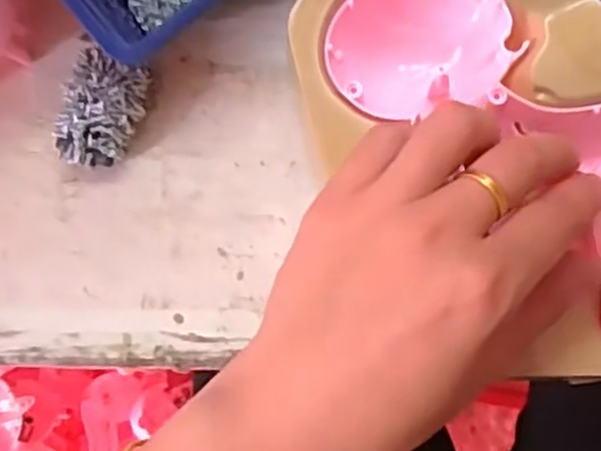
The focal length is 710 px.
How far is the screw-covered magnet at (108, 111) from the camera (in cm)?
31.9
